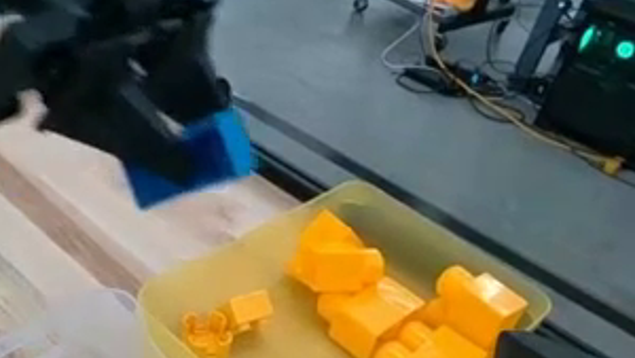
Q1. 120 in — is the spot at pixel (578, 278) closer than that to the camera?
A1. Yes.

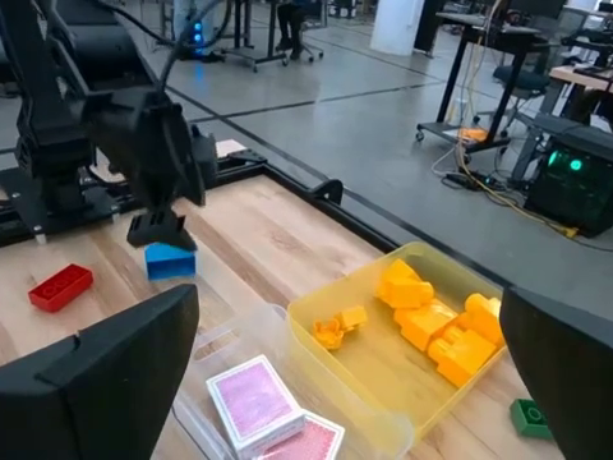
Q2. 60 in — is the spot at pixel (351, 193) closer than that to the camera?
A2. No.

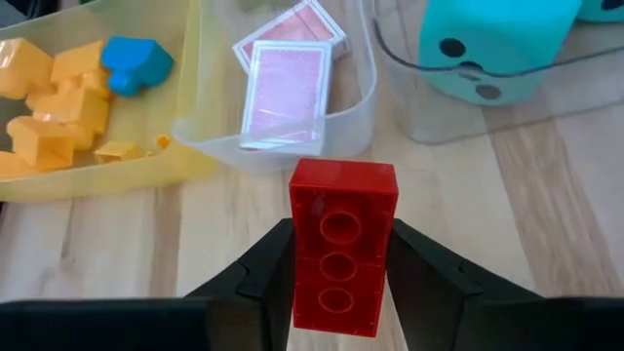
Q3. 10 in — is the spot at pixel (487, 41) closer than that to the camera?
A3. Yes.

